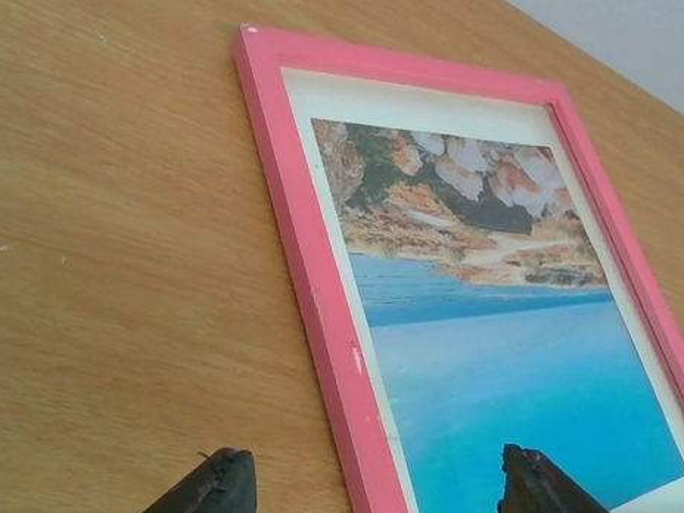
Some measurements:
<question>Please tell me the depth of the spot at (0,469) as seen from the camera.
1) 0.242m
2) 0.127m</question>
<answer>1)</answer>
<question>how far between the spot at (555,162) and the spot at (58,500)
1) 0.826m
2) 0.467m</question>
<answer>2)</answer>
<question>How much distance lies between the spot at (583,133) and the spot at (288,190), point to point?
1) 0.344m
2) 0.694m
3) 0.243m
4) 0.489m</question>
<answer>1)</answer>
<question>How far apart, point to point, are the spot at (96,106) and the spot at (310,50)?
1) 0.157m
2) 0.271m</question>
<answer>1)</answer>
<question>i need the depth for the spot at (310,50)
1) 0.060m
2) 0.115m
3) 0.220m
4) 0.423m</question>
<answer>4)</answer>
